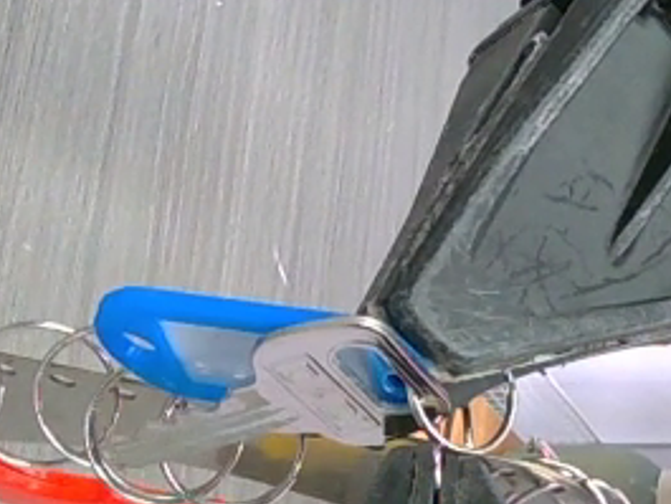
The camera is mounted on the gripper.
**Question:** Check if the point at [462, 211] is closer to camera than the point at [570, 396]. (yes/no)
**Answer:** Yes.

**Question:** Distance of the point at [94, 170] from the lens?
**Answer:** About 516 millimeters.

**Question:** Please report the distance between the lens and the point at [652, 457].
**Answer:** About 776 millimeters.

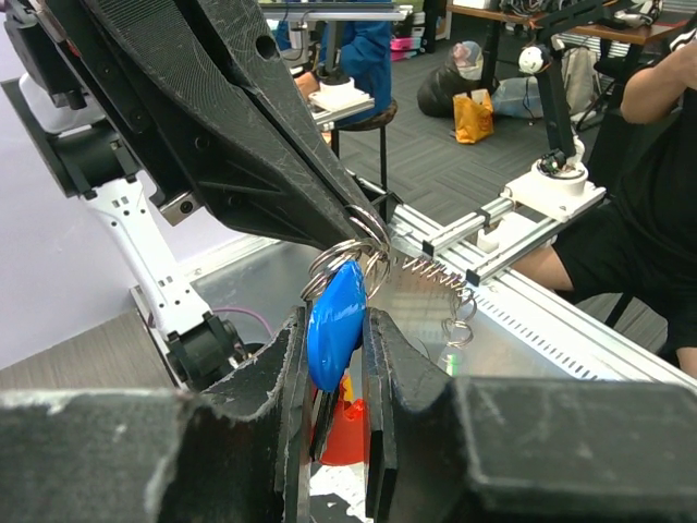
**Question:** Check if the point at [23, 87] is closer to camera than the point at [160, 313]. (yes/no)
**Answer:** Yes.

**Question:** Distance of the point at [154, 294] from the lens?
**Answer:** About 510 millimeters.

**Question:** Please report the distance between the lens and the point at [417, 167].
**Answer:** About 2834 millimeters.

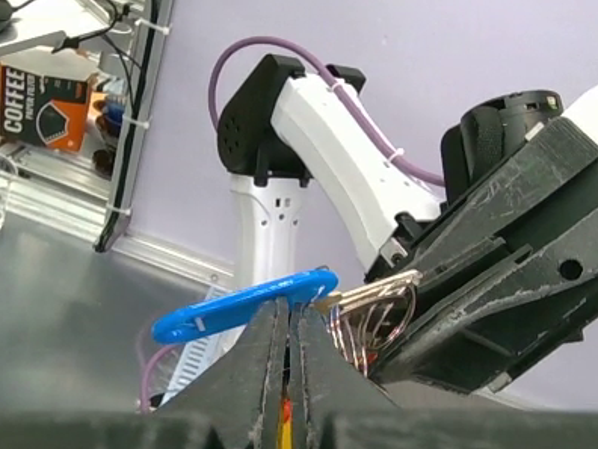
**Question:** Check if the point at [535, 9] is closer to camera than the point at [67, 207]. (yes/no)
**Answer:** Yes.

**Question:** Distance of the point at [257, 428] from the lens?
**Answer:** About 71 millimeters.

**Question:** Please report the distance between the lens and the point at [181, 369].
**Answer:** About 735 millimeters.

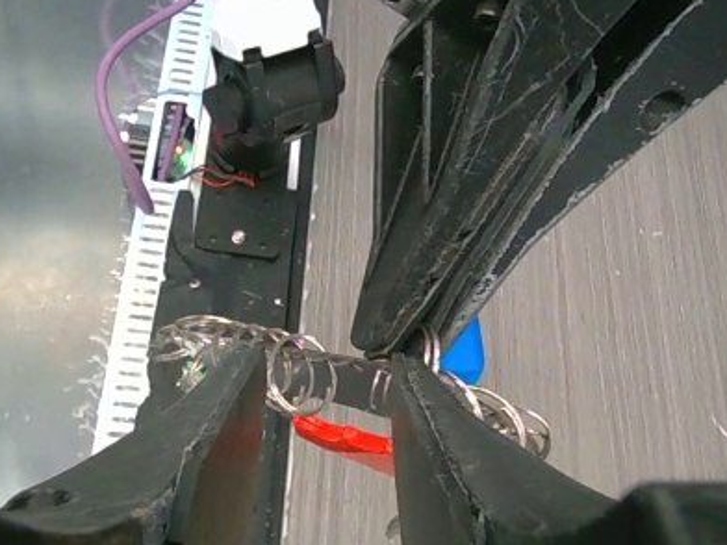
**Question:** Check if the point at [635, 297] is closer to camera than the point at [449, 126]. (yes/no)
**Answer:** No.

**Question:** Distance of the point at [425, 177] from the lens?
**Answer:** About 165 millimeters.

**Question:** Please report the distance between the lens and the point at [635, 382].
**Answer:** About 626 millimeters.

